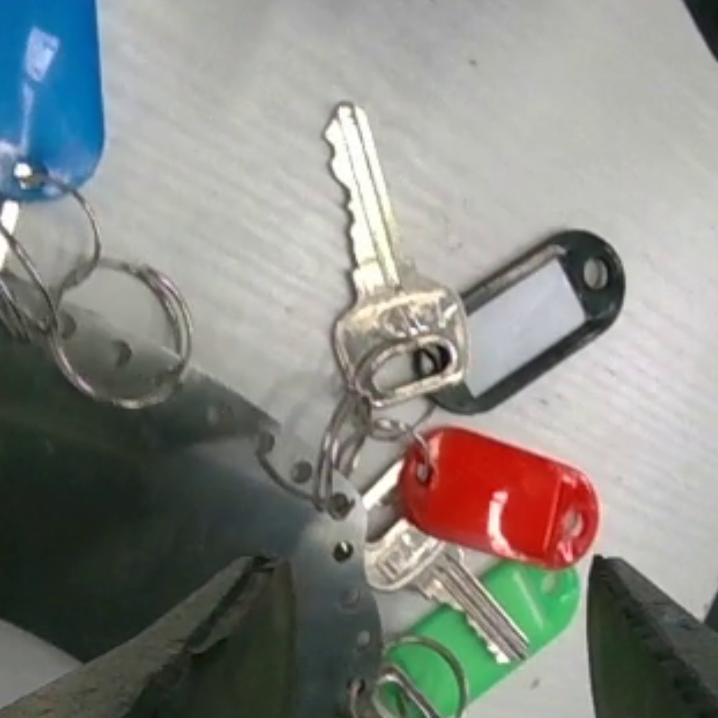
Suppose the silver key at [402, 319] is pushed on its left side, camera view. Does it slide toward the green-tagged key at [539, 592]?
Yes
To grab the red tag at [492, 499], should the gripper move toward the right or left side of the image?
Right
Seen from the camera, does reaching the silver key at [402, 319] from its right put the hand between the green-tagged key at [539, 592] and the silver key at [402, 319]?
Yes
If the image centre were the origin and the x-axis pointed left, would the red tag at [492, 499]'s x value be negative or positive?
Negative
